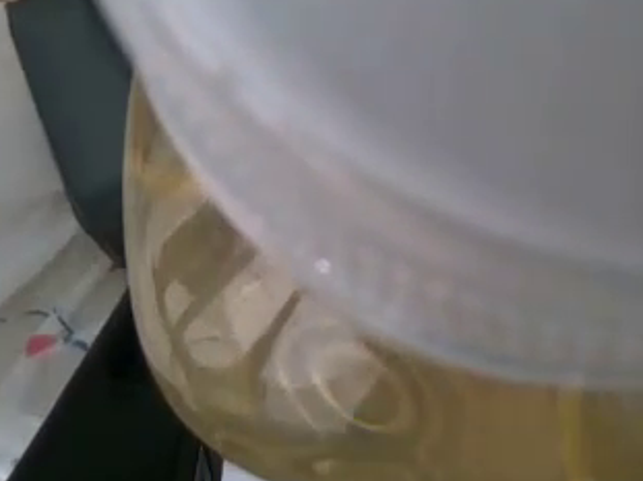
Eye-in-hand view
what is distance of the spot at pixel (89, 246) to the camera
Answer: Seen from the camera, the spot at pixel (89, 246) lies at a depth of 24.5 centimeters.
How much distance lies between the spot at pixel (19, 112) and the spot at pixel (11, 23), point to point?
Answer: The distance of the spot at pixel (19, 112) from the spot at pixel (11, 23) is about 3.8 centimeters.
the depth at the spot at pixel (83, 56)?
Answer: Relative to the camera, the spot at pixel (83, 56) sits at a depth of 21.1 centimeters.
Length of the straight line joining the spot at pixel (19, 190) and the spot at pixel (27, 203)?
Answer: The distance of the spot at pixel (19, 190) from the spot at pixel (27, 203) is about 0.6 centimeters.
